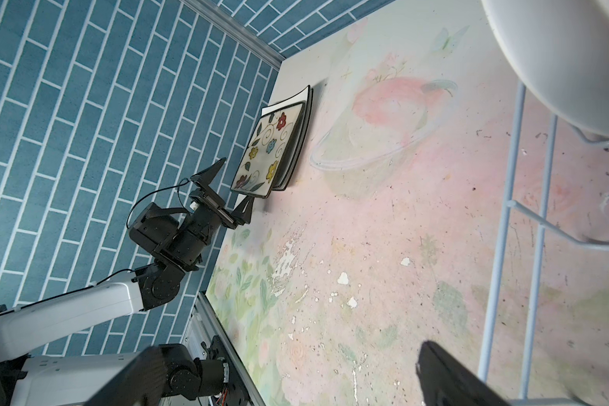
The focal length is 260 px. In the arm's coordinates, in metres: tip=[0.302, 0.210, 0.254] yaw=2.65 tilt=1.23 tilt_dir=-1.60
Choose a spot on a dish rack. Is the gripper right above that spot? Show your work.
Dish rack: pixel (574, 404)
Spot straight below the gripper: (508, 366)
Gap right in the picture: about 0.033 m
Gap up in the picture: about -0.023 m
Picture right, in the arm's axes = (cos(yaw), sin(yaw)) = (cos(2.65), sin(2.65)) = (-0.882, 0.472)
Picture up, in the arm's axes = (-sin(yaw), cos(yaw)) = (-0.472, -0.882)
Move = gap right * picture right + gap up * picture up = 0.033 * (-0.882, 0.472) + (-0.023) * (-0.472, -0.882) = (-0.018, 0.036) m
New position = tip + move = (0.302, 0.210) + (-0.018, 0.036) = (0.284, 0.246) m
Distance to move = sqrt((-0.018)^2 + 0.036^2) = 0.040 m
Lined up (within 0.02 m)? 0.040 >= 0.02, so no
